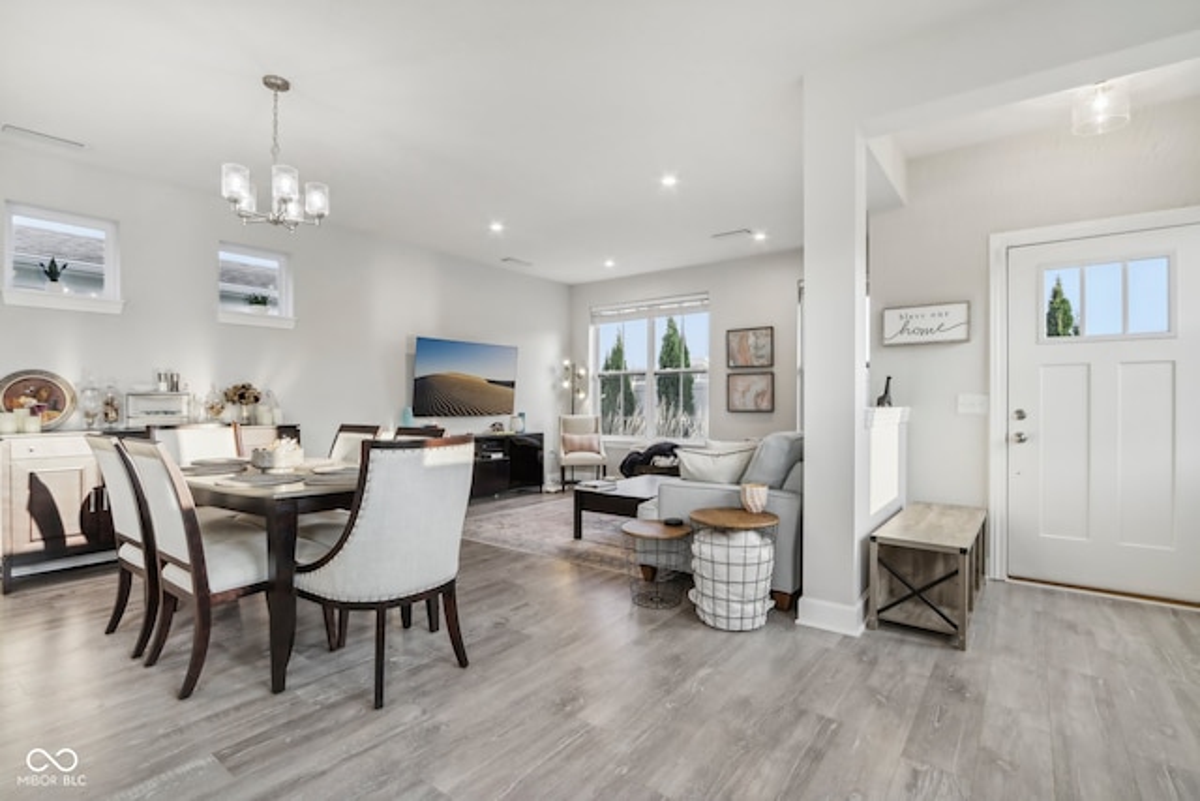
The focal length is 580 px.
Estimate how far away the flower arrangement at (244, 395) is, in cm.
467.6
